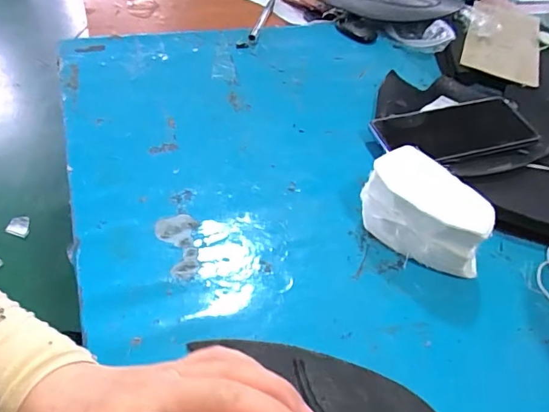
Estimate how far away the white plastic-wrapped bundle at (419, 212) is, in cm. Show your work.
Edge pixels: (367, 179), (489, 237)
Physical size parallel to the image plane ≈ 11.2 cm
Apparent size = √((489 − 367)² + (237 − 179)²) = 135 px
Focal length ≈ 450 px
Depth = focal length × physical size / apparent size = 450 × 11.2 / 135 = 37.3 cm
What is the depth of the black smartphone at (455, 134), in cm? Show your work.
Edge pixels: (384, 147), (527, 120)
Physical size parallel to the image plane ≈ 14.8 cm
Apparent size = √((527 − 384)² + (147 − 120)²) = 146 px
Depth = focal length × physical size / apparent size = 450 × 14.8 / 146 = 45.6 cm
